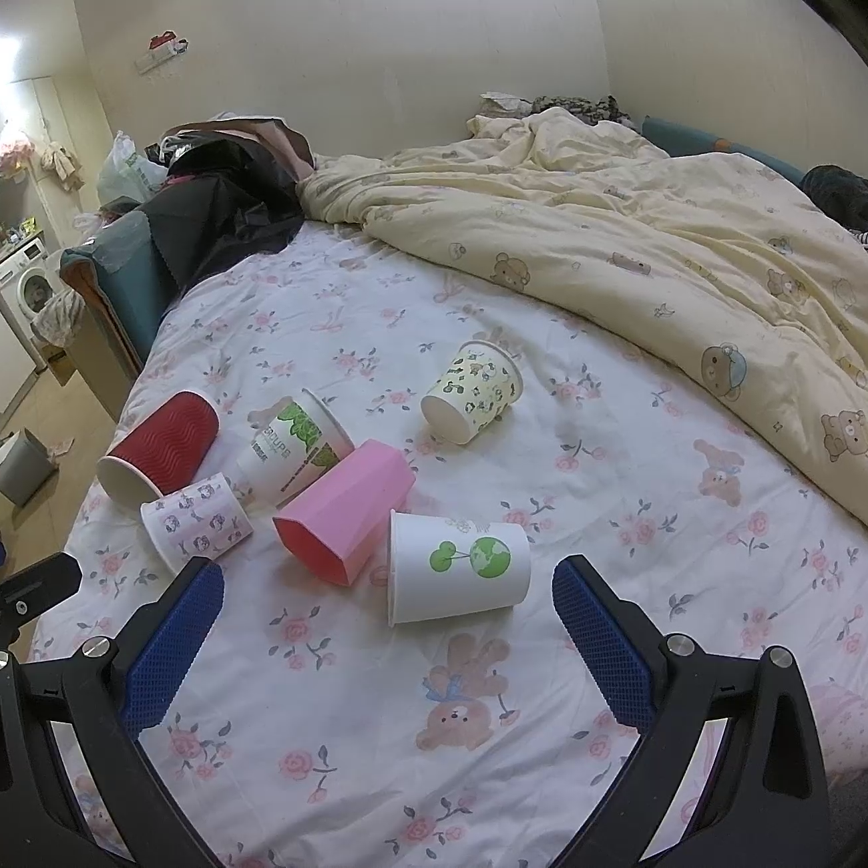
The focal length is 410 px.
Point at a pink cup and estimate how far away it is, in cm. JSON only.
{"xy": [335, 523], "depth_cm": 25.1}
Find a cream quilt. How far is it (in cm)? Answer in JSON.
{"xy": [706, 260], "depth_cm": 38.5}
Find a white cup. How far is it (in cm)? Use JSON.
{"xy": [446, 565], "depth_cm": 21.3}
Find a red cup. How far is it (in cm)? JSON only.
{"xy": [157, 459], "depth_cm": 31.1}
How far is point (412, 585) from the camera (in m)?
0.208
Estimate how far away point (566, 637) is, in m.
0.220
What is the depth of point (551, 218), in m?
0.475
